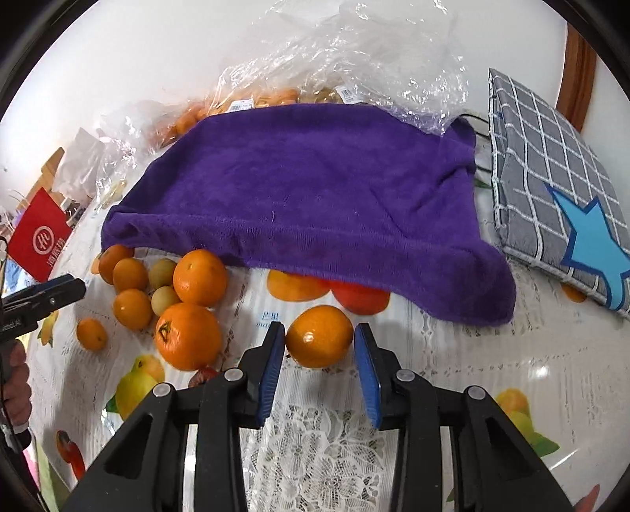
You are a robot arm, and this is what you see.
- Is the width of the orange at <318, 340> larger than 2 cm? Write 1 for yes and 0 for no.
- 1
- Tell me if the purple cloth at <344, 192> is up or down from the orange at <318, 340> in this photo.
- up
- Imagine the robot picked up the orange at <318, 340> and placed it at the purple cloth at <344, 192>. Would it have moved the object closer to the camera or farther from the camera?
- farther
